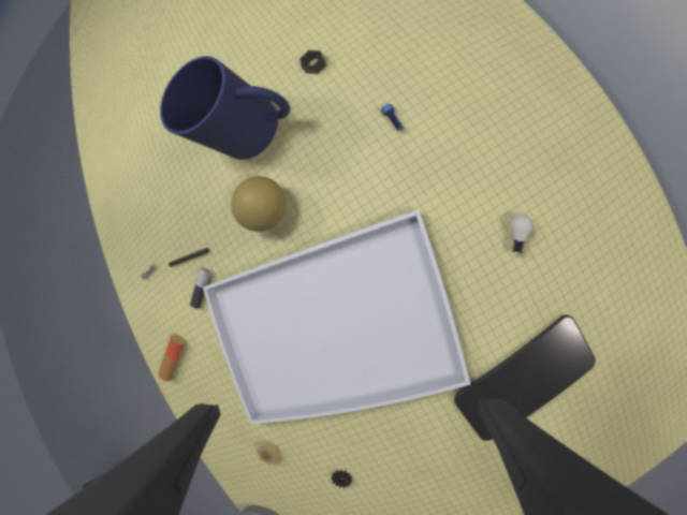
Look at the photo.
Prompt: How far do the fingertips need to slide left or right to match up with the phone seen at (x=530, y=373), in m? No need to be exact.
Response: Roughly 0.18 m right.

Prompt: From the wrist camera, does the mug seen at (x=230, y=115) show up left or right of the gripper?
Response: Left, judging by the image.

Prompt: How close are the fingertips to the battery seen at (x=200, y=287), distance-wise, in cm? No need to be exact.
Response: roughly 33 cm

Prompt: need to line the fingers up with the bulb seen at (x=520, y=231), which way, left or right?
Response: Right, judging by the image.

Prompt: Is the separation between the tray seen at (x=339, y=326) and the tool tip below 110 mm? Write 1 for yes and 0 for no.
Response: 0

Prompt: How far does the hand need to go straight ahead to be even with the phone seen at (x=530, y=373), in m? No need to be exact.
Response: The phone seen at (x=530, y=373) is 0.17 m ahead.

